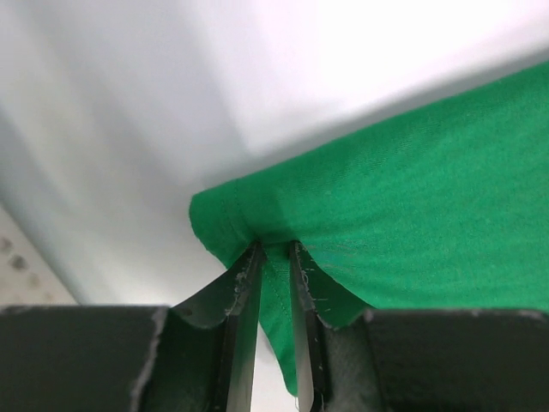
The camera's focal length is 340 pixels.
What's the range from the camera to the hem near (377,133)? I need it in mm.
117 mm or so.
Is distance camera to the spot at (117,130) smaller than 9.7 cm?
no
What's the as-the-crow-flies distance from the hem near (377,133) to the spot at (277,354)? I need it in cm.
I'd say 12.8 cm.
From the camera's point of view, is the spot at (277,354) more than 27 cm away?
no
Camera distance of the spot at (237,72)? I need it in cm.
Roughly 11.5 cm.
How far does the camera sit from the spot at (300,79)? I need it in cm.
Estimated at 11.5 cm.
